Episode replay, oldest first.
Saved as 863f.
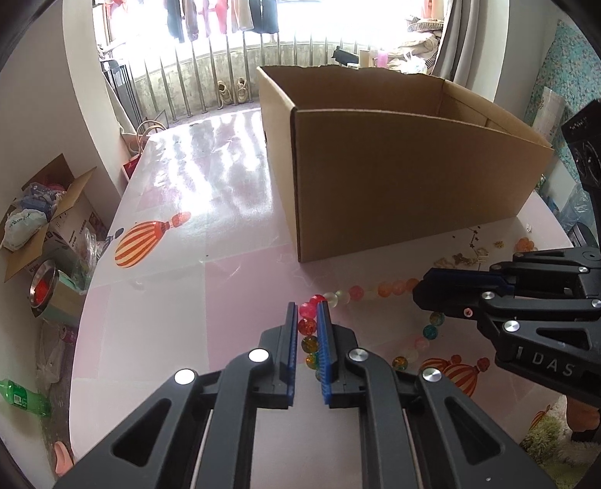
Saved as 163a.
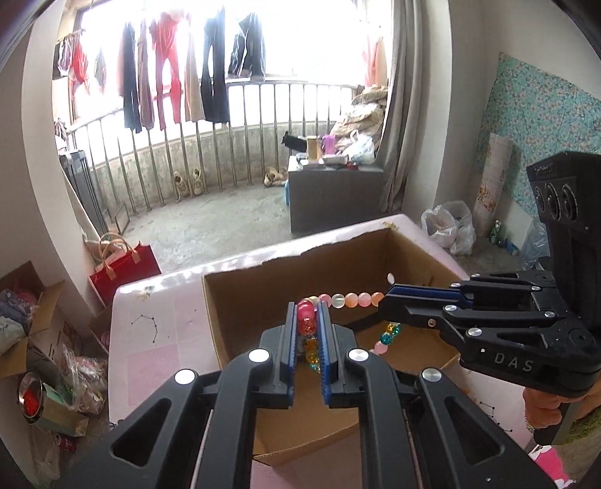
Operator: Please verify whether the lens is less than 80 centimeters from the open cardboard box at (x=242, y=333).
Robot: yes
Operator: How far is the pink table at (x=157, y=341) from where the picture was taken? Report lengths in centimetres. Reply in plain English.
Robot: From the viewpoint of this photo, the pink table at (x=157, y=341) is 31.1 centimeters away.
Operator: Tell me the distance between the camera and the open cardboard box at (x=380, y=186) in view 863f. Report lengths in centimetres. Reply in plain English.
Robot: The scene depth at the open cardboard box at (x=380, y=186) in view 863f is 13.5 centimeters.
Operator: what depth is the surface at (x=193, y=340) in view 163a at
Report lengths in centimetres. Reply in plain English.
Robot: Along the camera's viewing axis, the surface at (x=193, y=340) in view 163a is 32.0 centimeters out.
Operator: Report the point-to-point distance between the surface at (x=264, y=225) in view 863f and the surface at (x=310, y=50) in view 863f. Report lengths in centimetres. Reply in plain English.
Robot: In the real scene, the surface at (x=264, y=225) in view 863f and the surface at (x=310, y=50) in view 863f are separated by 225.0 centimeters, point to point.
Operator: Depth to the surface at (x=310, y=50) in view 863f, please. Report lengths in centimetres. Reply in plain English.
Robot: Seen from the camera, the surface at (x=310, y=50) in view 863f lies at a depth of 162.3 centimeters.
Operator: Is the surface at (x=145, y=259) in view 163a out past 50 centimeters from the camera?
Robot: yes
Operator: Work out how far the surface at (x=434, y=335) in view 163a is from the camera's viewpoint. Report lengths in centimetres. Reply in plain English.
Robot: The surface at (x=434, y=335) in view 163a sits 31.3 centimeters from the camera.
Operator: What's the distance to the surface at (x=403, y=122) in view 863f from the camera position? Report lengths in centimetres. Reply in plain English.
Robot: The range from the camera to the surface at (x=403, y=122) in view 863f is 10.1 centimeters.
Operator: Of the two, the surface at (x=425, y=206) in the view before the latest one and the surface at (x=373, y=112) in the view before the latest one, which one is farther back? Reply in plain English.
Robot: Comparing the surface at (x=425, y=206) in the view before the latest one with the surface at (x=373, y=112) in the view before the latest one, the object at greater depth is the surface at (x=425, y=206) in the view before the latest one.
